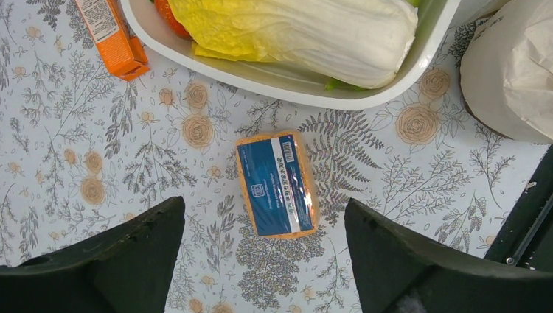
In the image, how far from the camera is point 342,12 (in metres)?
0.23

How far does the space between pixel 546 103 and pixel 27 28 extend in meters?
0.55

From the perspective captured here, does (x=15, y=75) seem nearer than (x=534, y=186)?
No

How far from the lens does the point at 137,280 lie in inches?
3.69

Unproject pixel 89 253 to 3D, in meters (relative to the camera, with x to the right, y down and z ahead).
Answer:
(-0.048, 0.025, 0.078)

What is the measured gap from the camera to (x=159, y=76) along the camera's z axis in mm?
371

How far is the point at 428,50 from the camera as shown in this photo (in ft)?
0.76

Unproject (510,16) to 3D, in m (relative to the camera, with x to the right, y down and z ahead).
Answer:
(0.146, -0.088, 0.203)

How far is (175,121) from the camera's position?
1.232 ft

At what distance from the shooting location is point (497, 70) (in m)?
0.20

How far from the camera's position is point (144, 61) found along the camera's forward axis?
363 mm

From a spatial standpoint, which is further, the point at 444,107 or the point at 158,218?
the point at 444,107

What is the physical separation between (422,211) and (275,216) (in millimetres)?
152

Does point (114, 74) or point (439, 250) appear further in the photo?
point (114, 74)

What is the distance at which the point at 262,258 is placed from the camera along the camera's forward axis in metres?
0.38

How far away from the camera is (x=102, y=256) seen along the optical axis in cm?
7.7

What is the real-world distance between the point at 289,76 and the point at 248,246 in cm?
20.3

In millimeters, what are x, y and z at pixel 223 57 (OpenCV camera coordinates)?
(-52, -97, 309)

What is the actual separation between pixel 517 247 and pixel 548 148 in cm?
10.2

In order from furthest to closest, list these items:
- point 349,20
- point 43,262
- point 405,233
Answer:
point 349,20 > point 405,233 > point 43,262

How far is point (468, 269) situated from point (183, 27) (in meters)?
0.30

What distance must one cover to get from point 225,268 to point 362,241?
0.31m

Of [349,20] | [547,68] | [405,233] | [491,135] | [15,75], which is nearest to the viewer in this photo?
[405,233]
